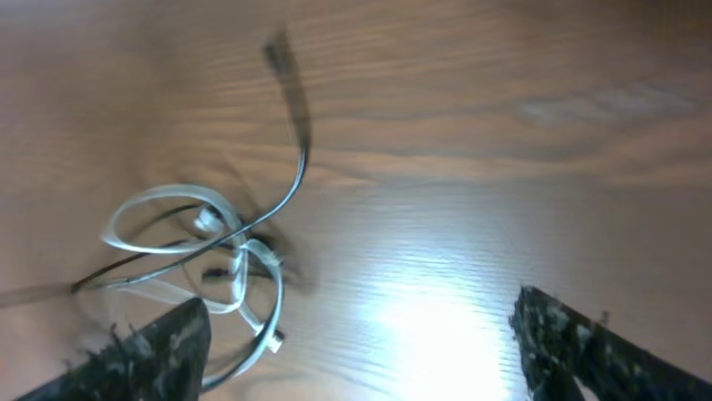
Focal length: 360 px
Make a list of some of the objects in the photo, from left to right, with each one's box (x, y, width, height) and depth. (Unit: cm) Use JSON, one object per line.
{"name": "black cable", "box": [98, 32, 212, 255], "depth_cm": 28.9}
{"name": "white cable", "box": [102, 185, 182, 190], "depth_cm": 40.8}

